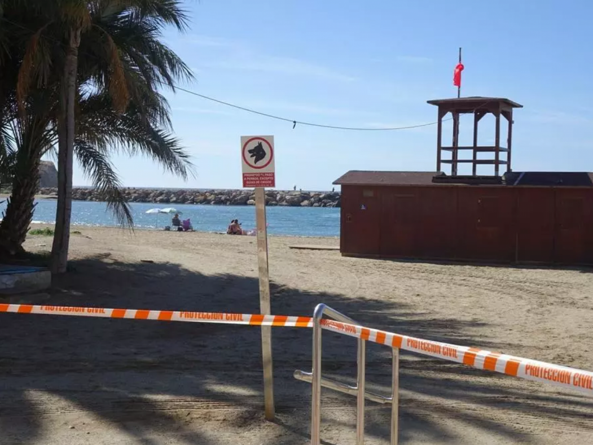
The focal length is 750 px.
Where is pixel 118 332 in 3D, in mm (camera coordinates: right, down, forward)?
(-2388, 1470, 10080)

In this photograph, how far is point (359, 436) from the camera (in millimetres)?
5143

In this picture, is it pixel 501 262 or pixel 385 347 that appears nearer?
pixel 385 347

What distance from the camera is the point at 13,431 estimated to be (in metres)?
5.79

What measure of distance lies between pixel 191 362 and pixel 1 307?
86.8 inches

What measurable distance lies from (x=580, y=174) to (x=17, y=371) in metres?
17.5

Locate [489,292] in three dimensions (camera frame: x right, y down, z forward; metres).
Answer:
(3.86, 1.40, 15.02)

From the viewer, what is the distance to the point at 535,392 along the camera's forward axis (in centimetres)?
718

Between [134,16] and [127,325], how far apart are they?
762cm

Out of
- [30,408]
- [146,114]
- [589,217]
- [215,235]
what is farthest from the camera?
[215,235]

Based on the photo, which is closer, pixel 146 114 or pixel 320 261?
pixel 146 114

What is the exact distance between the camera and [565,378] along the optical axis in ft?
11.3

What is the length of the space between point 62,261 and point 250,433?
9869 mm

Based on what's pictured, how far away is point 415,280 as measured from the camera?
665 inches

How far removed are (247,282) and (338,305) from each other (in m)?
3.27

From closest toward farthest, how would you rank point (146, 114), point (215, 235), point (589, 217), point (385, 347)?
point (385, 347), point (146, 114), point (589, 217), point (215, 235)

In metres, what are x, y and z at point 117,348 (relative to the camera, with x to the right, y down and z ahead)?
(-2.15, 1.51, 9.06)

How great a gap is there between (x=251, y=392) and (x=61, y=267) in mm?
8754

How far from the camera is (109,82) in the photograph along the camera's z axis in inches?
583

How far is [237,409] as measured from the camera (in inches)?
254

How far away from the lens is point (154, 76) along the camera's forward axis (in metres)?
16.1

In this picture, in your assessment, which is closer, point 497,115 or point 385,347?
point 385,347

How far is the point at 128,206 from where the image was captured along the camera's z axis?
650 inches
